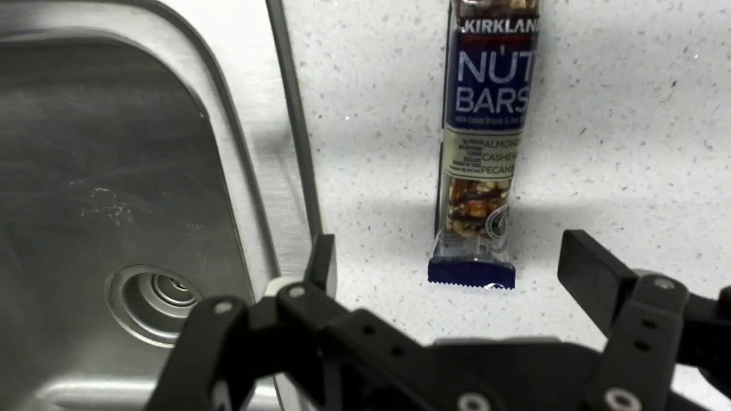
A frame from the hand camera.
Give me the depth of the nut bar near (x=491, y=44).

Roughly 16.2 cm from the viewpoint.

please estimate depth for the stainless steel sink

Around 38.6 cm.

